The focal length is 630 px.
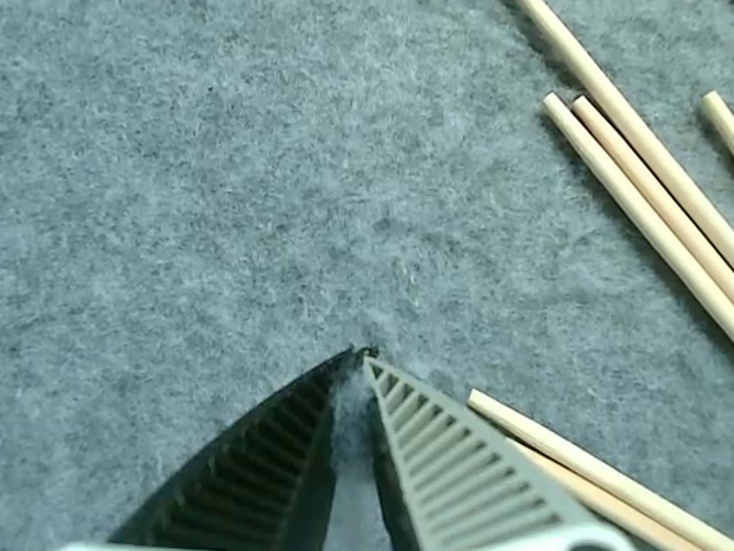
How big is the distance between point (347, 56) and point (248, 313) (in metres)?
0.076

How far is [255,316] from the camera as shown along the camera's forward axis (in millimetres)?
168

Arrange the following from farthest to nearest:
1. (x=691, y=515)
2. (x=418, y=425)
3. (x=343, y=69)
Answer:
(x=343, y=69) > (x=691, y=515) > (x=418, y=425)

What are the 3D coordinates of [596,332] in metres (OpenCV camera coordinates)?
(0.059, 0.014, 0.160)

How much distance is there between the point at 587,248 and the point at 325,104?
0.264ft

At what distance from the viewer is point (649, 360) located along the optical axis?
0.518ft

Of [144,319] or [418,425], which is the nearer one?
[418,425]

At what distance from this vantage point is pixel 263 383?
0.166m

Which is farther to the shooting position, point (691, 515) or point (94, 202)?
point (94, 202)

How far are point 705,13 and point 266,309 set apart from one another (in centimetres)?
14.2

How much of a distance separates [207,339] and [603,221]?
10.8 cm

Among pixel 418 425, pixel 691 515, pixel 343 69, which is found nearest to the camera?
pixel 418 425

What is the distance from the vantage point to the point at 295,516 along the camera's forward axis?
93 mm

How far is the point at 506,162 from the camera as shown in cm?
16.7

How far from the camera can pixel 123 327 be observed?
0.562 feet

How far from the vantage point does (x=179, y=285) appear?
0.171 meters

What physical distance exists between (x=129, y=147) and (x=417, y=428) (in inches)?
4.64

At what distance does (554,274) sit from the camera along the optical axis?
162mm

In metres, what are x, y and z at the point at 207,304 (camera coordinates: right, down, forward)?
(-0.042, 0.008, 0.170)

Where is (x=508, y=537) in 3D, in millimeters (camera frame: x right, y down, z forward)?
(18, 34, 81)

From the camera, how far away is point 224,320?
6.64 inches

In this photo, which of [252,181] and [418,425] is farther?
[252,181]

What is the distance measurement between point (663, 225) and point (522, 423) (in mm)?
61
